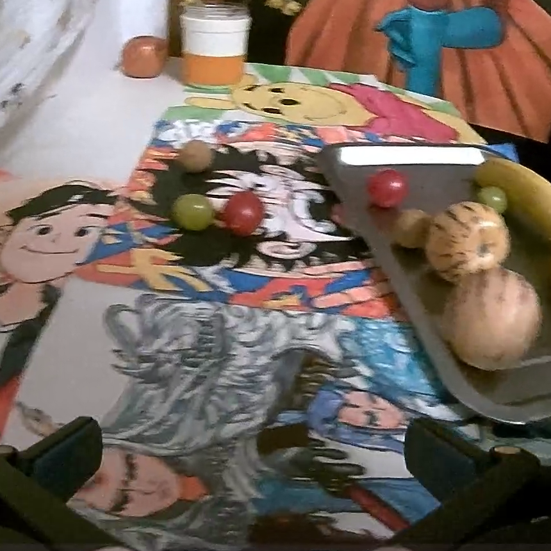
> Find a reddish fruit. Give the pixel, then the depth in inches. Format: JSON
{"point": [143, 56], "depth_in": 22}
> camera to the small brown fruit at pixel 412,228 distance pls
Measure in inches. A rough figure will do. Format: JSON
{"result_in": 12}
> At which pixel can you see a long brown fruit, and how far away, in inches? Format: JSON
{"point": null, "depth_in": null}
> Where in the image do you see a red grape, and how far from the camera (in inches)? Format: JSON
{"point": [244, 213], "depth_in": 12}
